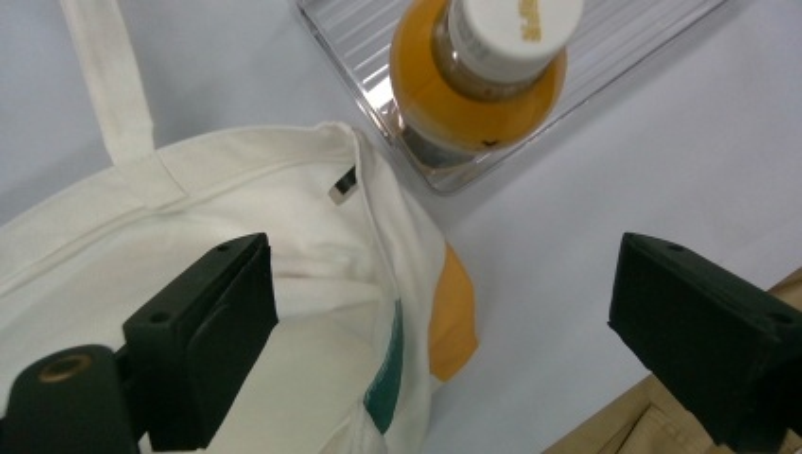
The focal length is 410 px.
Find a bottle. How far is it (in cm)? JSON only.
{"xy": [477, 50], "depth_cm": 9.8}
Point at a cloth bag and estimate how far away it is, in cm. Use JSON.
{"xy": [371, 341], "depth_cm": 19.9}
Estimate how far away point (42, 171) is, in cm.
25.1
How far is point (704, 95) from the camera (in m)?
0.273
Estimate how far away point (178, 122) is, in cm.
25.3
